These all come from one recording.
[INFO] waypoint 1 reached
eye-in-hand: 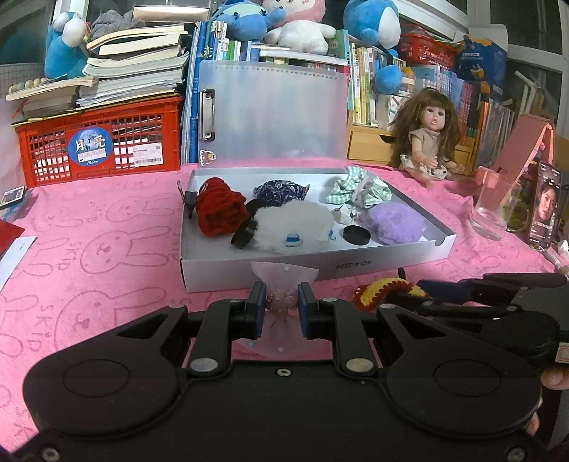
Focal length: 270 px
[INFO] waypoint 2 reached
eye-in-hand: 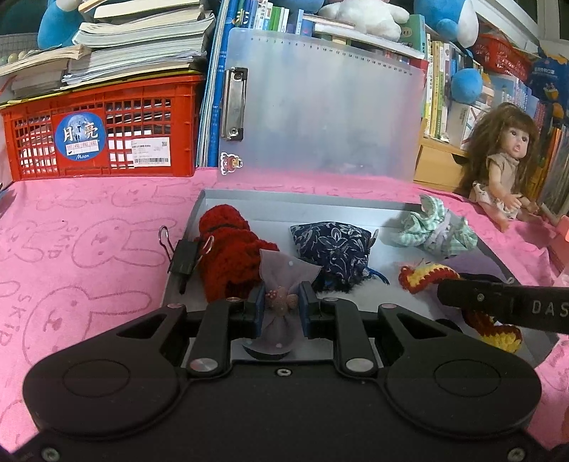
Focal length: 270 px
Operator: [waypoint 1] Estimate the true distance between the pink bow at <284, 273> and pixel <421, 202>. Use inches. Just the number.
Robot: 15.4
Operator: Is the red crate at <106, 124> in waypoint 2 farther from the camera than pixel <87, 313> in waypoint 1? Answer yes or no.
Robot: Yes.
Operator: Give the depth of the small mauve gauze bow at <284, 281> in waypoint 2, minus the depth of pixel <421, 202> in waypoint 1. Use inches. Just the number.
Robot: -11.4
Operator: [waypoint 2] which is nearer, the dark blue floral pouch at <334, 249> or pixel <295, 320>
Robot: pixel <295, 320>
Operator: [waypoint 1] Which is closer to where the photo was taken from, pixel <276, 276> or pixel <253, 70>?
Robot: pixel <276, 276>
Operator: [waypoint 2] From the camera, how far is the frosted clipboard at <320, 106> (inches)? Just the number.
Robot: 14.2
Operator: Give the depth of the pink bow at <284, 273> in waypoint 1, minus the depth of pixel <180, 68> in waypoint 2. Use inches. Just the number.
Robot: -4.2
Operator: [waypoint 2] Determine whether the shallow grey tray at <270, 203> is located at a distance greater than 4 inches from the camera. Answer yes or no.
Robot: Yes.
